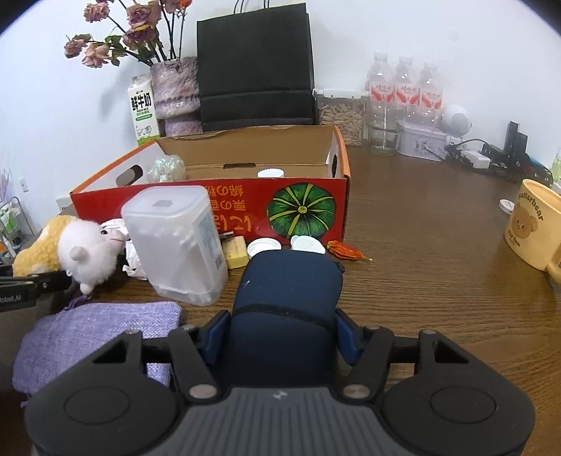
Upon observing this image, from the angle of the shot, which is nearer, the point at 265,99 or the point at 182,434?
the point at 182,434

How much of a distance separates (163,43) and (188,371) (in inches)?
27.35

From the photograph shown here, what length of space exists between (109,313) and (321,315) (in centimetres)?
15.3

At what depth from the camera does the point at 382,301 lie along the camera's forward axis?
190 millimetres

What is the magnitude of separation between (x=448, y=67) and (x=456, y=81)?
4.1 centimetres

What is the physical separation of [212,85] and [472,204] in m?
0.56

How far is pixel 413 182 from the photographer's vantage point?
0.36 m

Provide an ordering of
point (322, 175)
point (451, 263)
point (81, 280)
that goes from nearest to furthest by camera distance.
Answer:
1. point (81, 280)
2. point (451, 263)
3. point (322, 175)

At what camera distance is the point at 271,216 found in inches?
8.99

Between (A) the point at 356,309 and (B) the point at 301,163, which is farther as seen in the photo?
(B) the point at 301,163

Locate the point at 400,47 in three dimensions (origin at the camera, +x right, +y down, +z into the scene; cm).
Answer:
(28.3, -48.9, 42.4)

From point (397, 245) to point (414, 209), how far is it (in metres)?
0.09

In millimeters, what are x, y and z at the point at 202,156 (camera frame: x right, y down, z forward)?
(-142, -174, 432)

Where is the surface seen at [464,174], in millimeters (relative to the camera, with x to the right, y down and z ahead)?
(363, -157, 406)

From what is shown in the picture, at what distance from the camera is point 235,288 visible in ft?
0.69

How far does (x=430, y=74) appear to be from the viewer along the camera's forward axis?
427mm

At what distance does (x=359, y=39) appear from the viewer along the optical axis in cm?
43.7

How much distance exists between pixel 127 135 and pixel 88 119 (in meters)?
0.22

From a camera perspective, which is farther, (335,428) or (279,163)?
(279,163)

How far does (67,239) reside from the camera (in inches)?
7.01

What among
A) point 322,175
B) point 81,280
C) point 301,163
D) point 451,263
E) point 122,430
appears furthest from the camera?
point 301,163

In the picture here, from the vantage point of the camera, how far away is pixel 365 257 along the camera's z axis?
0.736 feet

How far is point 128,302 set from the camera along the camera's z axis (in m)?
0.20
